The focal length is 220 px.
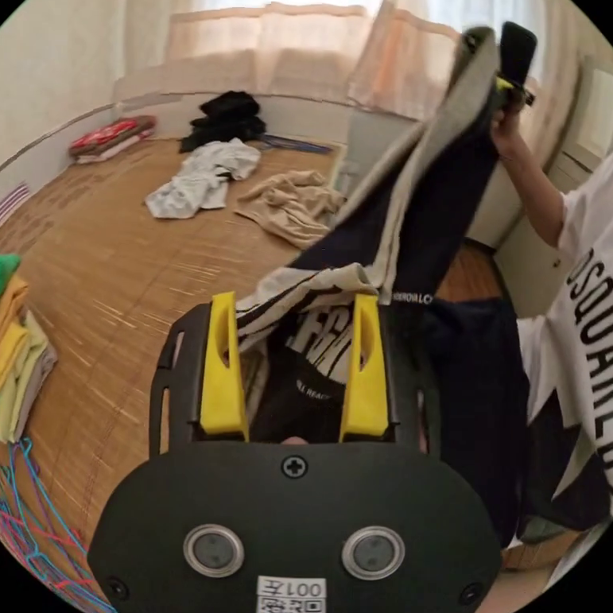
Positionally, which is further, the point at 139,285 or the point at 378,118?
the point at 378,118

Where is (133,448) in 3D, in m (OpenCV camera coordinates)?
(-0.247, 0.211, 0.225)

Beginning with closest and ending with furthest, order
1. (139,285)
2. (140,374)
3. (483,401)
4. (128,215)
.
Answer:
(483,401) < (140,374) < (139,285) < (128,215)

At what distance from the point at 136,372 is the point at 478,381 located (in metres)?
0.511

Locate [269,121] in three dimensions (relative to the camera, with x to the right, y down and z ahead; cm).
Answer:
(-21.8, -109.7, 103.6)

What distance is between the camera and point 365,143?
1.169m

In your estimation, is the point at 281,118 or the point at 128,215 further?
the point at 281,118

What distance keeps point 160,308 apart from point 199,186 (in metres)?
0.424

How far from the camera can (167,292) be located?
39.2cm

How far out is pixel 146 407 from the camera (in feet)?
0.866

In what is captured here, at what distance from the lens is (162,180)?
0.685 m

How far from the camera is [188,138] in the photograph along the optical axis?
2.982 ft

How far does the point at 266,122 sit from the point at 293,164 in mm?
578

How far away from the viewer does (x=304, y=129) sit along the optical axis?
3.476 ft

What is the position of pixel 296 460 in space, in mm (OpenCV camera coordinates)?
(-2, 40, 50)

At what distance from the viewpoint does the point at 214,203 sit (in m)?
0.580

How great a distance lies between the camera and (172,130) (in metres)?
1.113

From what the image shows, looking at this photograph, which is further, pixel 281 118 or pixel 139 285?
pixel 281 118

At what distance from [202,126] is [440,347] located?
1.388 meters

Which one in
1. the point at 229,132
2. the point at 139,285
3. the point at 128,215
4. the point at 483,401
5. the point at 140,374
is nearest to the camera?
the point at 483,401

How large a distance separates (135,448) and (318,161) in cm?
112.0

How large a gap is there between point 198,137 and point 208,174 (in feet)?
1.825

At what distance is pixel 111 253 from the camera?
44.0 centimetres
